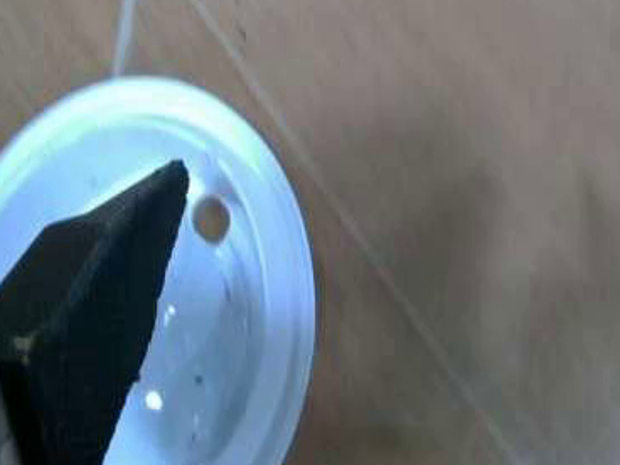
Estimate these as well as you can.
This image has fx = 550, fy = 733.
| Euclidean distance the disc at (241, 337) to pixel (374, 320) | 1.6 in |
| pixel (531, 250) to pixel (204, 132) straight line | 4.1 in |
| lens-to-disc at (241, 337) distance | 6.6 in |
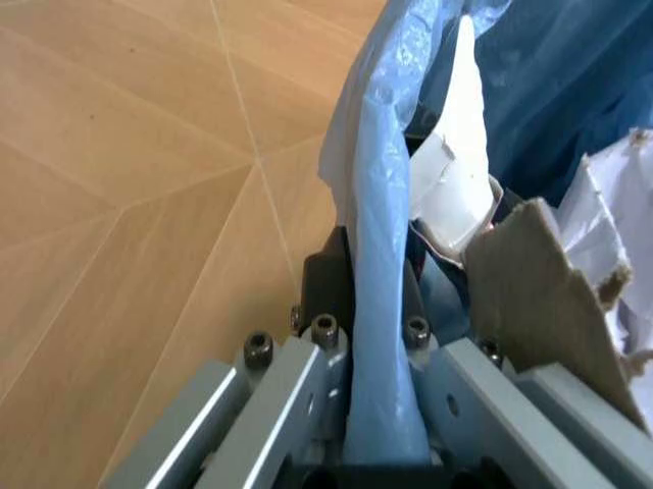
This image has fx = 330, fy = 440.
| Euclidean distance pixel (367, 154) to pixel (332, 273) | 1.3 in |
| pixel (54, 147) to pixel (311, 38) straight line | 17.8 in |
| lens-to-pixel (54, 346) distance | 15.5 in |
